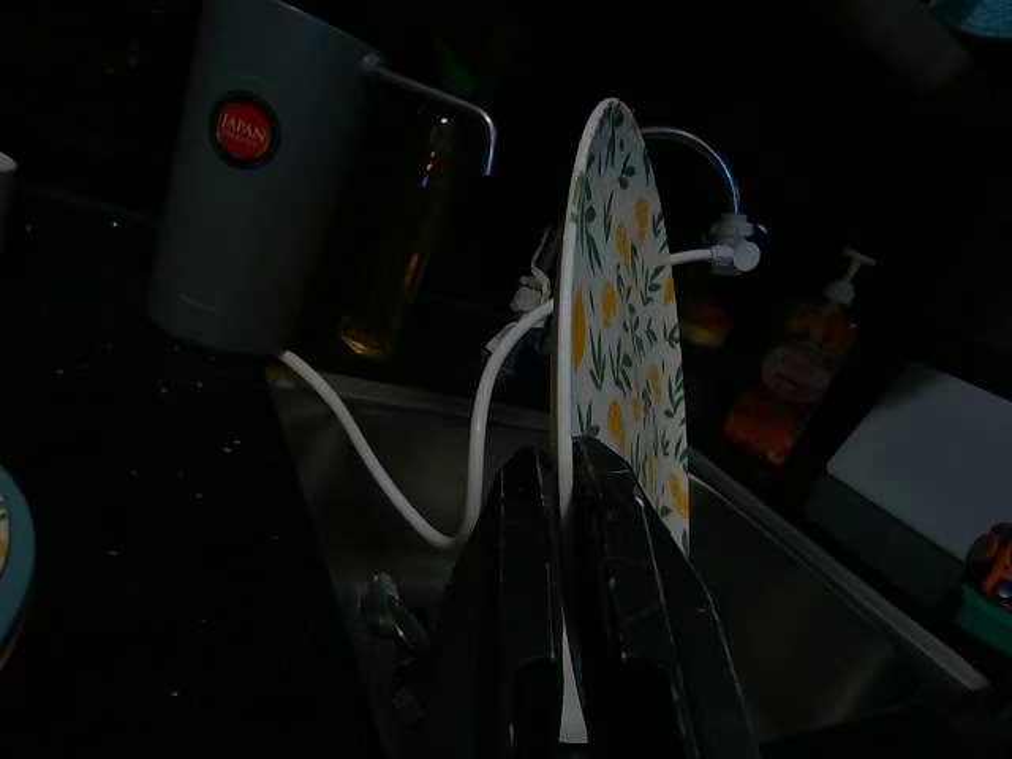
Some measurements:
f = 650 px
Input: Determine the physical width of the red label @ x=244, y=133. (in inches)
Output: It measures about 1.4 inches.
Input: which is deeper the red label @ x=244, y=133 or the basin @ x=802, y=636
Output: It's the basin.
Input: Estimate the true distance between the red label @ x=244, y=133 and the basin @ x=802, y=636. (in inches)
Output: About 25.7 inches.
